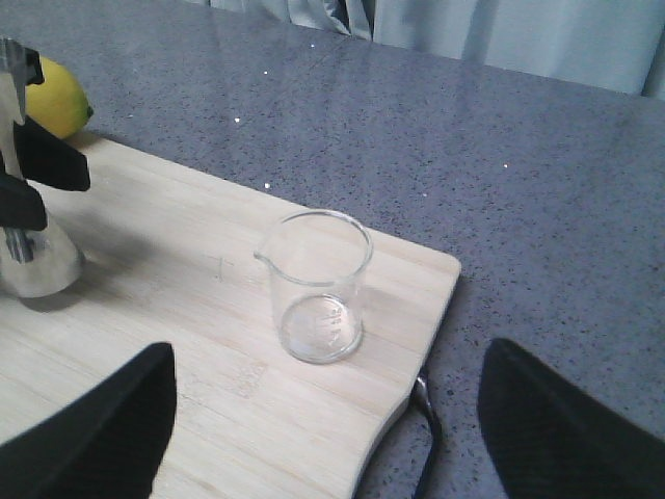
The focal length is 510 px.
How far into the scene is point (x=418, y=142), counting from the camera? No need to be exact. Write numbers in words.
Forty-four centimetres.

So how far is point (x=208, y=86) from point (x=339, y=410)? No need to be exact. Write numbers in words.
Thirty-eight centimetres.

What distance is point (x=466, y=261) from the camera at? No need to be exact. Write numbers in words.
Thirty-three centimetres.

I'd like the distance from the camera to point (x=639, y=83). No need to be exact. Write numbers in words.
Fifty-two centimetres.

How far off is point (x=418, y=142) from point (x=639, y=83)? No need to be exact. Write numbers in words.
Twenty-six centimetres.

How far from the camera would you say point (x=575, y=280) is? No need to be exact. Write numbers in words.
Thirty-two centimetres.

